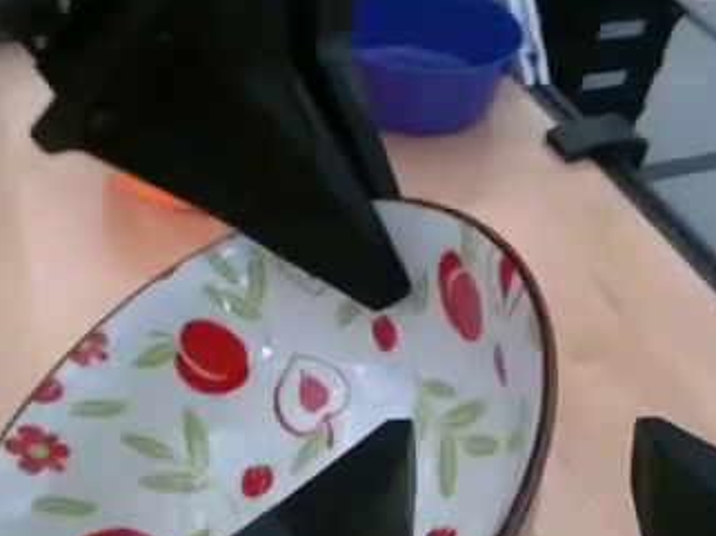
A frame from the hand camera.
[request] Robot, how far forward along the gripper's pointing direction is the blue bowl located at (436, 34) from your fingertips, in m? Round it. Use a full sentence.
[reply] The axial distance from the jaws to the blue bowl located at (436, 34) is 0.39 m.
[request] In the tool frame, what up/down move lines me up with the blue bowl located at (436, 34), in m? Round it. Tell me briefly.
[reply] Go 0.08 m up.
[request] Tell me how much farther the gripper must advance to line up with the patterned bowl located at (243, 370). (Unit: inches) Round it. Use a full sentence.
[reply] The fingertips would draw level with the patterned bowl located at (243, 370) after a forward move of 3 in.
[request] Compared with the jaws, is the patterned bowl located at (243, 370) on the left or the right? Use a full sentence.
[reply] To grasp the patterned bowl located at (243, 370), the jaws have to slide left.
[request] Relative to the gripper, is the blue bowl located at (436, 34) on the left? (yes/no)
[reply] yes
